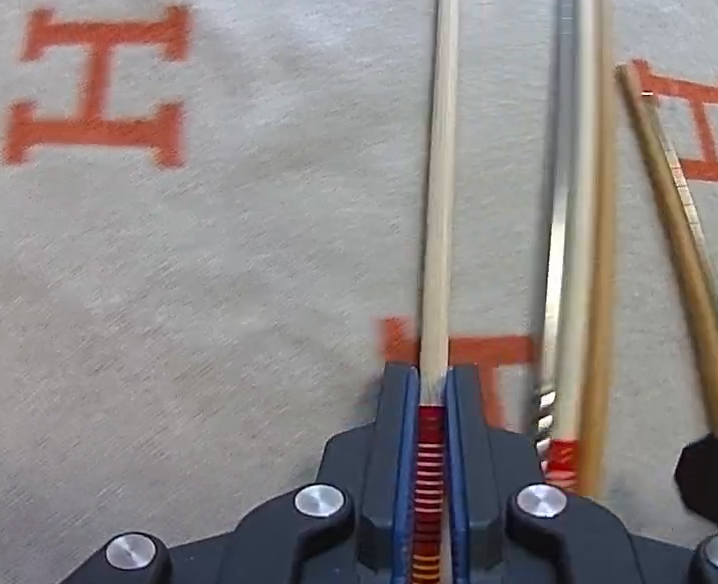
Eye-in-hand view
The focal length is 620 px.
**Question:** What's the depth of the pale chopstick seen at [442, 145] in this frame? Use a full sentence.
**Answer:** The pale chopstick seen at [442, 145] is at a depth of 0.146m.

**Question:** The cloth seen at [50, 205] is how far from the camera? Use a full sentence.
**Answer:** From the lens, the cloth seen at [50, 205] is about 0.127m away.

**Question:** how far away is the pale chopstick seen at [442, 145] from the cloth seen at [50, 205]
Use a full sentence.
**Answer:** The Euclidean distance from the cloth seen at [50, 205] to the pale chopstick seen at [442, 145] measures 0.095m.

**Question:** If I drew a straight line from the surface at [311, 519] to the surface at [369, 120], how long would it be? Use a full sentence.
**Answer:** The distance from the surface at [311, 519] to the surface at [369, 120] is 0.097m.

**Question:** What distance separates the surface at [449, 182] from the surface at [646, 526]? Use a full sentence.
**Answer:** Measured in 3D, the distance from the surface at [449, 182] to the surface at [646, 526] is 0.101m.

**Question:** Let me know the depth of the surface at [385, 427]. Answer in a sentence.
**Answer:** The distance between the camera and the surface at [385, 427] comes out to 0.101m.

